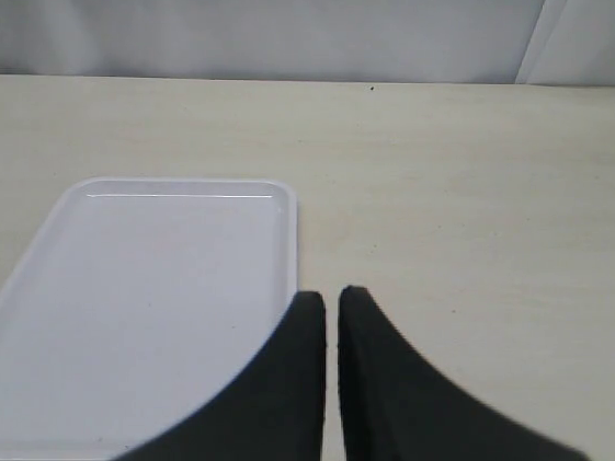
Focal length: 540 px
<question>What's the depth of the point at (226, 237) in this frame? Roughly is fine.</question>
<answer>36 cm, roughly.</answer>
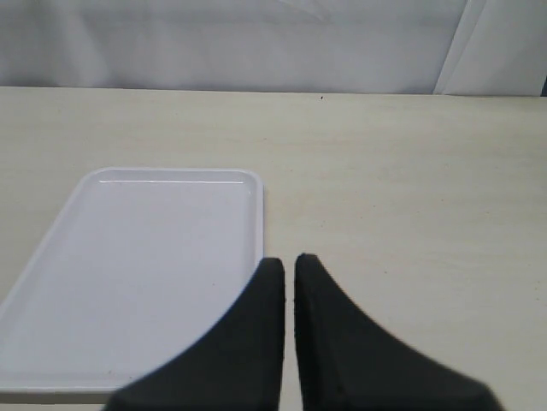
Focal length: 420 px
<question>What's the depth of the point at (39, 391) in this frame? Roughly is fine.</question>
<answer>27 cm, roughly.</answer>
